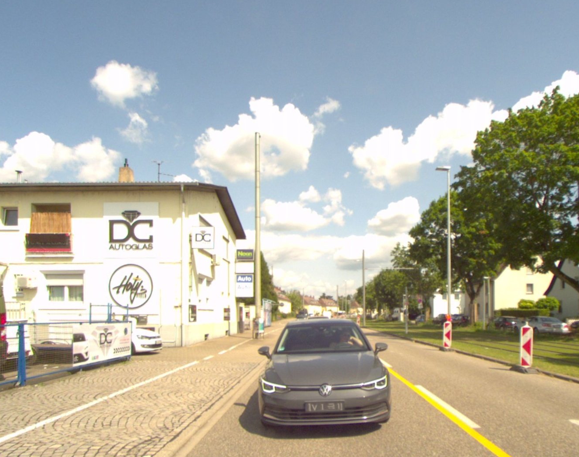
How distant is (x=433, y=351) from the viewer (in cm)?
1621

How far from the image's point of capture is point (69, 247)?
18667 millimetres

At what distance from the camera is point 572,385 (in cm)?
783

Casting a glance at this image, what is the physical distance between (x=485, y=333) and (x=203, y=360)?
2437 cm

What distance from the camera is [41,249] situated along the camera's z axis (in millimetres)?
18634

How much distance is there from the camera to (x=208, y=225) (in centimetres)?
2239

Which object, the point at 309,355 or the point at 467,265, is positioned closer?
the point at 309,355

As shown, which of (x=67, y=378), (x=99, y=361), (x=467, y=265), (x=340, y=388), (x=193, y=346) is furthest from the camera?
(x=467, y=265)

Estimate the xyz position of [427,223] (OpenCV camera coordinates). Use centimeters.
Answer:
(1380, -32, 3987)

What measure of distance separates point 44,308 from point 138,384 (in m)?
12.2

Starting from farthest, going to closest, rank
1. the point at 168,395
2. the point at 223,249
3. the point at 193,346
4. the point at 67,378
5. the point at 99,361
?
1. the point at 223,249
2. the point at 193,346
3. the point at 99,361
4. the point at 67,378
5. the point at 168,395

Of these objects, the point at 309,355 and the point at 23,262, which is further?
the point at 23,262

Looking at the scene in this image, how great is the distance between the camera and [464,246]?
124 feet

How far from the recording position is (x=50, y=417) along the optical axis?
19.9ft

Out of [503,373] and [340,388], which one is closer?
[340,388]

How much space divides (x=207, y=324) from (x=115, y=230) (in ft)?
20.5

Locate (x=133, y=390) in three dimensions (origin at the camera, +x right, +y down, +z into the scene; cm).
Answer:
(-330, 343, 818)

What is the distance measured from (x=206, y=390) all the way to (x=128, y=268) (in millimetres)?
11653

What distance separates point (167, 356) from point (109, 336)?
12.2 feet

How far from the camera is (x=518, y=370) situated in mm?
9979

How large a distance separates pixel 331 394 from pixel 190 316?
14.6 m

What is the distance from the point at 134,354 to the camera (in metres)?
13.9

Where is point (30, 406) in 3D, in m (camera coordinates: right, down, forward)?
(-4.49, 3.10, 6.74)
